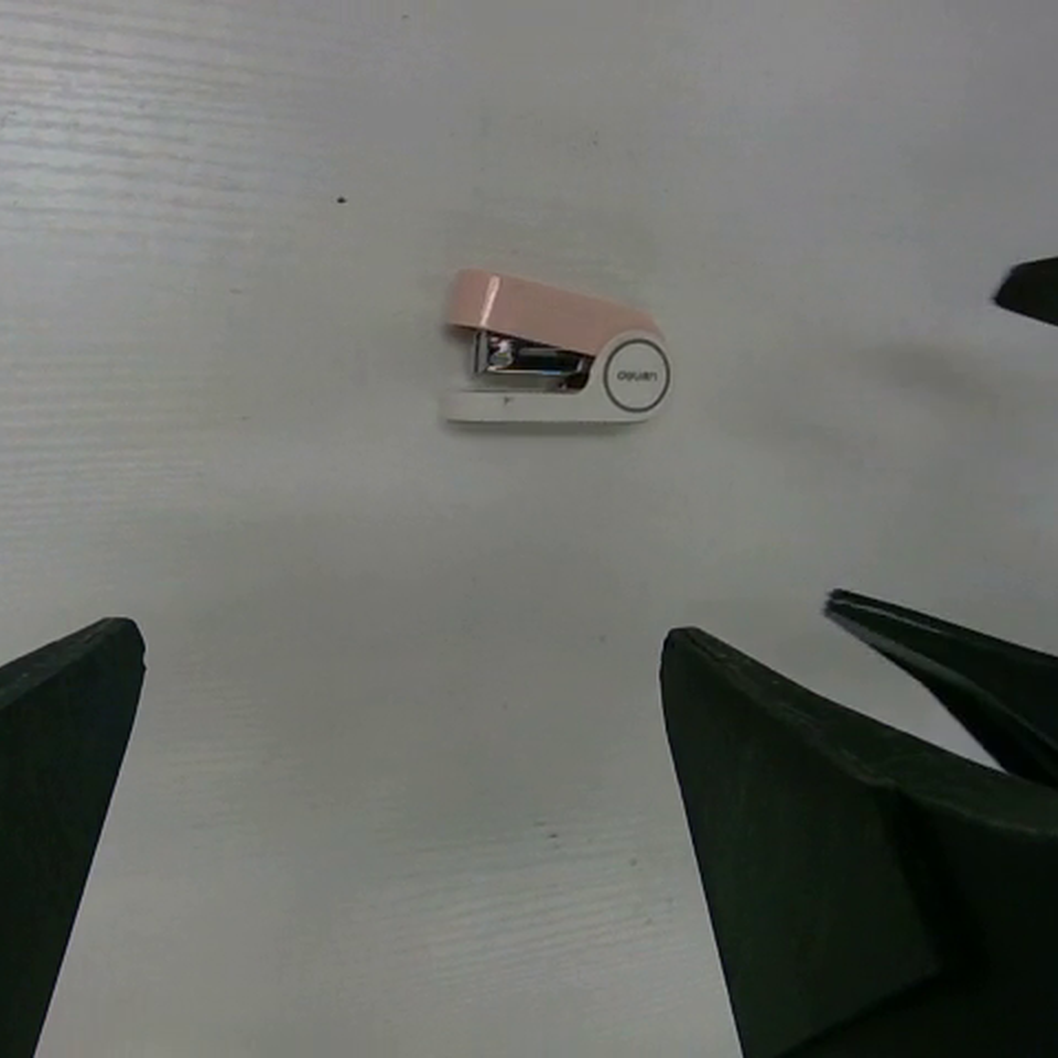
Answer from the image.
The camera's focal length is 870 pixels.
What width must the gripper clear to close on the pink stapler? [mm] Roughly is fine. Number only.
36
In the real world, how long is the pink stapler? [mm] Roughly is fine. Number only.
55
